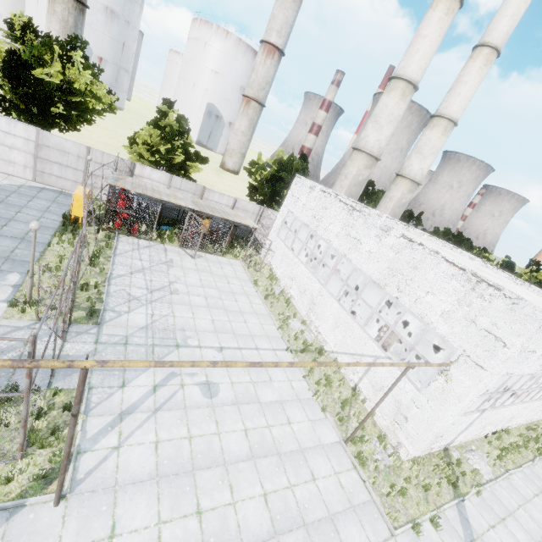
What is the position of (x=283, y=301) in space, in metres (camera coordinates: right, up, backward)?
(0.89, -2.18, -19.61)

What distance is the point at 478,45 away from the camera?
24828mm

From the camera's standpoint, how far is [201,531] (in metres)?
6.83

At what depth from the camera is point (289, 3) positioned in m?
55.1

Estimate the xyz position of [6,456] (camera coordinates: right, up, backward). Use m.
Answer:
(-6.39, -4.46, -6.54)

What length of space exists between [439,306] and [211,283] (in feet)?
41.3

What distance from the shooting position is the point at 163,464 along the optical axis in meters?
7.74

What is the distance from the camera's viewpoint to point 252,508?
7.71 metres

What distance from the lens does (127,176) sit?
19.8 metres

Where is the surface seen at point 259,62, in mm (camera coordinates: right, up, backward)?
(-2498, 45617, -59219)

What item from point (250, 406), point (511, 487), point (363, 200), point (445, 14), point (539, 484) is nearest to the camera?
point (250, 406)

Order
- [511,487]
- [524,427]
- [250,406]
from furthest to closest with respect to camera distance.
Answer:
1. [524,427]
2. [511,487]
3. [250,406]

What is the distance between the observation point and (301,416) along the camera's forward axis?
11.3 meters

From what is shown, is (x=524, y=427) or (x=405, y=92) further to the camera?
(x=405, y=92)

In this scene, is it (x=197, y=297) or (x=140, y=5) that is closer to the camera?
(x=197, y=297)

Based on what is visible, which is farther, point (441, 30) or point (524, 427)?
point (441, 30)

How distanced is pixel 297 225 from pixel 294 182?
4.10 meters

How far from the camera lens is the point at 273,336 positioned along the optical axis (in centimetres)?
1531

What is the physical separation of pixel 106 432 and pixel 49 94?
2580cm

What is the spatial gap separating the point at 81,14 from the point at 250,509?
72.5 metres

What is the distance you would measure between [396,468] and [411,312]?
6.42 meters

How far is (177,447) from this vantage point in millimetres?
8273

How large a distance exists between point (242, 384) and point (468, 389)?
861 cm
